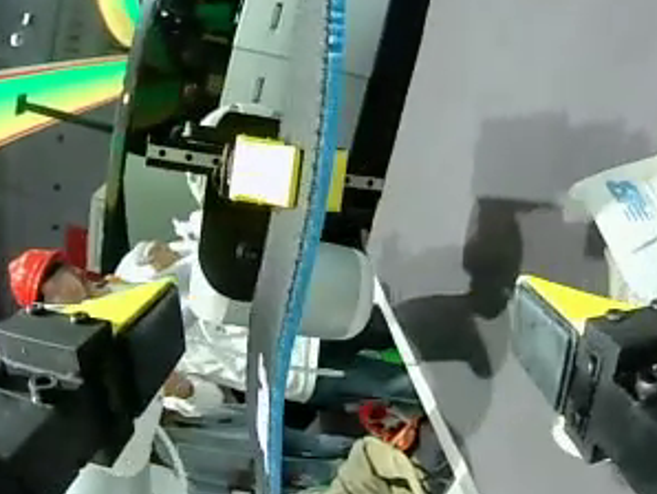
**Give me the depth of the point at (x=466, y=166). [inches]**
approximately 25.4 inches

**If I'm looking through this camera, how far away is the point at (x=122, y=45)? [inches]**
approximately 206.6 inches

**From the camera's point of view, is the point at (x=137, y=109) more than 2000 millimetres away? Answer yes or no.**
yes

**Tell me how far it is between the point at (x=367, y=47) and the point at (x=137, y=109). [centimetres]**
approximately 144.1 centimetres

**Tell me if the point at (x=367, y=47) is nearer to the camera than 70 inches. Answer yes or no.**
no

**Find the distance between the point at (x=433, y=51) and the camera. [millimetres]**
approximately 831 millimetres

